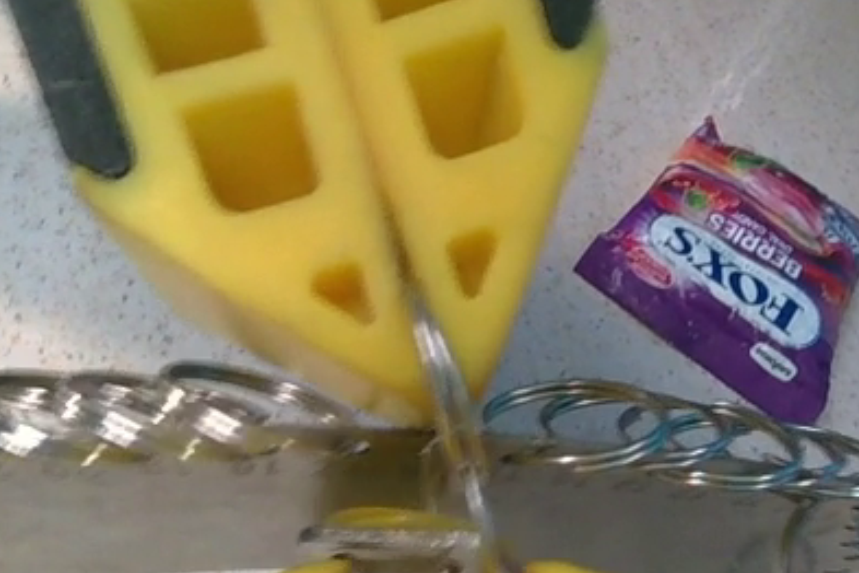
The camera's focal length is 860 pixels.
* **required jaw opening for the packet:** 11.8 cm
